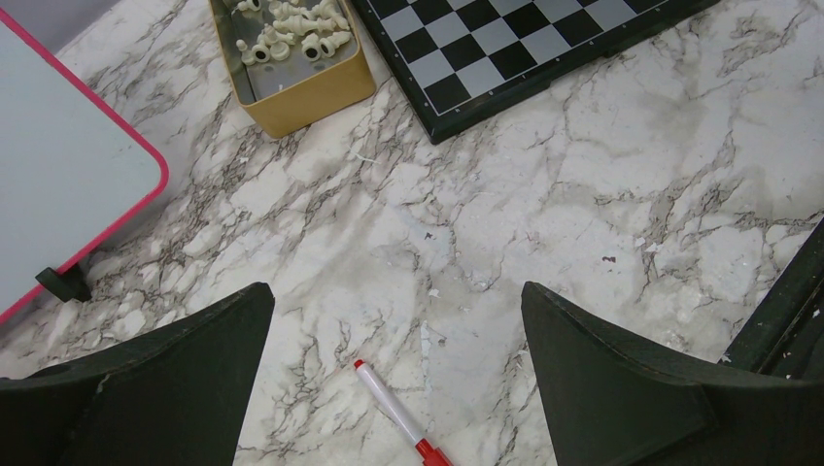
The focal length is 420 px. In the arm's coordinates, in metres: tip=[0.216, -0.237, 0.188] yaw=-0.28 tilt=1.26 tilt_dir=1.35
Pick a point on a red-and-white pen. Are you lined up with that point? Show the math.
Red-and-white pen: pixel (399, 413)
Spot straight below the gripper: (446, 351)
Offset right in the picture ≈ -0.034 m
Offset up in the picture ≈ -0.042 m
Picture right, in the arm's axes = (cos(yaw), sin(yaw)) = (cos(-0.28), sin(-0.28)) = (0.961, -0.276)
Picture up, in the arm's axes = (-sin(yaw), cos(yaw)) = (0.276, 0.961)
Move = offset right · picture right + offset up · picture up = -0.034 · (0.961, -0.276) + (-0.042) · (0.276, 0.961) = (-0.044, -0.031) m
New position = tip + move = (0.216, -0.237) + (-0.044, -0.031) = (0.172, -0.268) m
Length of the move = √((-0.044)² + (-0.031)²) = 0.054 m
Lined up (within 0.02 m)? 0.054 ≥ 0.02, so no
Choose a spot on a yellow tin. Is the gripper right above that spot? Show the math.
Yellow tin: pixel (310, 93)
Spot straight below the gripper: (446, 351)
Offset right in the picture ≈ -0.106 m
Offset up in the picture ≈ 0.214 m
Picture right, in the arm's axes = (cos(yaw), sin(yaw)) = (cos(-0.28), sin(-0.28)) = (0.961, -0.276)
Picture up, in the arm's axes = (-sin(yaw), cos(yaw)) = (0.276, 0.961)
Move = offset right · picture right + offset up · picture up = -0.106 · (0.961, -0.276) + 0.214 · (0.276, 0.961) = (-0.043, 0.235) m
New position = tip + move = (0.216, -0.237) + (-0.043, 0.235) = (0.173, -0.002) m
Length of the move = √((-0.043)² + 0.235²) = 0.239 m
Lined up (within 0.02 m)? 0.239 ≥ 0.02, so no
